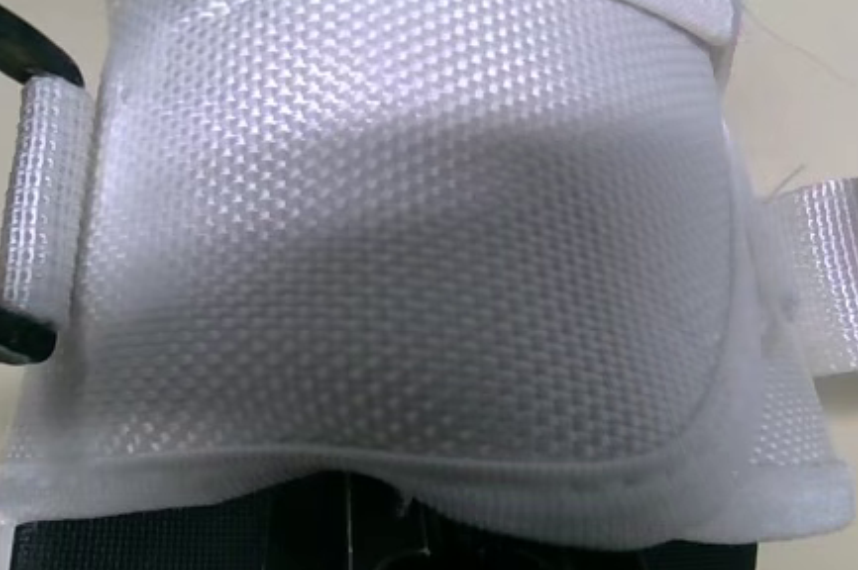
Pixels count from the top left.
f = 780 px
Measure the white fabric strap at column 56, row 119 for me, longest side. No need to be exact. close to 2 centimetres
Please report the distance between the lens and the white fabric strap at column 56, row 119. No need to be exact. That's 7 centimetres.
